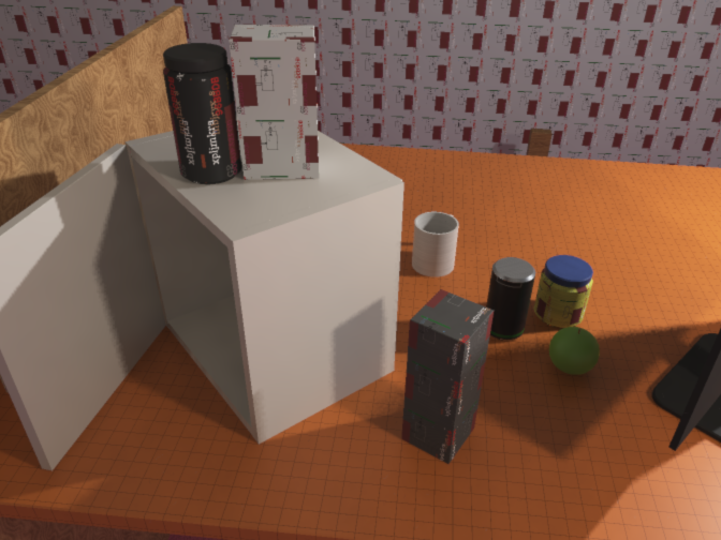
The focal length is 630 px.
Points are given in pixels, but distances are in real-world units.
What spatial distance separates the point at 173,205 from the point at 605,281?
0.76m

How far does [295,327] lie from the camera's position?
2.527 feet

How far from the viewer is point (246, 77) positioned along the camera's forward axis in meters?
0.70

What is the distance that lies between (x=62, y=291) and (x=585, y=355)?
0.70 m

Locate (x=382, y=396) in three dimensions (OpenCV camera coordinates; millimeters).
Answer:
(32, 182, 902)

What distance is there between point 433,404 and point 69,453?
0.47m

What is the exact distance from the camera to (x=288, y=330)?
2.509 ft

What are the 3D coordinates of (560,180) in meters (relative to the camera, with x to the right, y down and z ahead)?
(0.471, -0.211, 1.469)

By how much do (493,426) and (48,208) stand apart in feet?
2.02

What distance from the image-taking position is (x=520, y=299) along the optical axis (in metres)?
0.95

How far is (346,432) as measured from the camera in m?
0.85

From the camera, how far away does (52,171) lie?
103.4 cm

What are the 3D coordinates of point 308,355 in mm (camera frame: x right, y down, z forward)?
(-66, 109, 809)

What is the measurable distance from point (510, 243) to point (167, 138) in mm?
684

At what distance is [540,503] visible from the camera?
2.492ft

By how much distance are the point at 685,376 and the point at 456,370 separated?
0.43m

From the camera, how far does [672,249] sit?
1230mm

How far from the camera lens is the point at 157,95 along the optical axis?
1.40m
